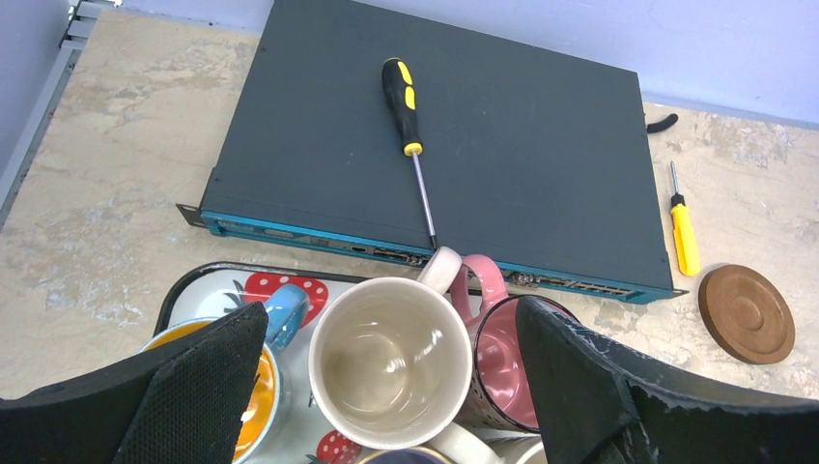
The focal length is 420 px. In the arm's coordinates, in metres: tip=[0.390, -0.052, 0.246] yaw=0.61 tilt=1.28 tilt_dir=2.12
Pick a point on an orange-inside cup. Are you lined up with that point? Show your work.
Orange-inside cup: at (257, 418)
Where the gripper would land, going straight down: (352, 379)
Gap right in the picture ≈ -0.057 m
Gap up in the picture ≈ -0.033 m
Picture right, in the arm's axes = (cos(yaw), sin(yaw)) = (cos(0.61), sin(0.61)) = (0.820, 0.573)
Picture up, in the arm's axes = (-sin(yaw), cos(yaw)) = (-0.573, 0.820)
Move = gap right · picture right + gap up · picture up = -0.057 · (0.820, 0.573) + (-0.033) · (-0.573, 0.820) = (-0.028, -0.060) m
Target = tip + move = (0.390, -0.052) + (-0.028, -0.060) = (0.362, -0.112) m
Distance to move = √((-0.028)² + (-0.060)²) = 0.066 m
Lined up (within 0.02 m)? 0.066 ≥ 0.02, so no
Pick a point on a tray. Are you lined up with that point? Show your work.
Tray: at (220, 285)
Where the gripper would land, going straight down: (352, 379)
Gap right in the picture ≈ -0.116 m
Gap up in the picture ≈ 0.074 m
Picture right, in the arm's axes = (cos(yaw), sin(yaw)) = (cos(0.61), sin(0.61)) = (0.820, 0.573)
Picture up, in the arm's axes = (-sin(yaw), cos(yaw)) = (-0.573, 0.820)
Move = gap right · picture right + gap up · picture up = -0.116 · (0.820, 0.573) + 0.074 · (-0.573, 0.820) = (-0.138, -0.006) m
Target = tip + move = (0.390, -0.052) + (-0.138, -0.006) = (0.252, -0.058) m
Distance to move = √((-0.138)² + (-0.006)²) = 0.138 m
Lined up (within 0.02 m)? 0.138 ≥ 0.02, so no
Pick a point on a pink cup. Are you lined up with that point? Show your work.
Pink cup: at (501, 377)
Where the gripper would land, going straight down: (352, 379)
Gap right in the picture ≈ 0.133 m
Gap up in the picture ≈ 0.005 m
Picture right, in the arm's axes = (cos(yaw), sin(yaw)) = (cos(0.61), sin(0.61)) = (0.820, 0.573)
Picture up, in the arm's axes = (-sin(yaw), cos(yaw)) = (-0.573, 0.820)
Move = gap right · picture right + gap up · picture up = 0.133 · (0.820, 0.573) + 0.005 · (-0.573, 0.820) = (0.106, 0.080) m
Target = tip + move = (0.390, -0.052) + (0.106, 0.080) = (0.496, 0.028) m
Distance to move = √(0.106² + 0.080²) = 0.133 m
Lined up (within 0.02 m)? 0.133 ≥ 0.02, so no
